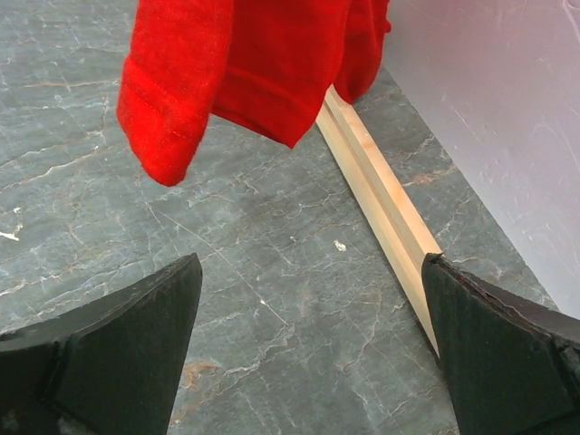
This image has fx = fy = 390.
lens-to-spot at <317, 294> distance (meters): 0.252
camera depth of the spot at <261, 258> (meters): 0.262
the spot at <439, 90> or the spot at <419, 405> in front: spot at <419, 405>
range to the spot at <503, 131> (meters): 0.337
the spot at <261, 258> → the spot at <439, 90> length (meters): 0.281
the spot at <542, 341> observed depth (meters): 0.069
the spot at <42, 405> z distance from camera (meters): 0.066
Euclidean the spot at <542, 341>–the spot at <419, 405> (meters): 0.174
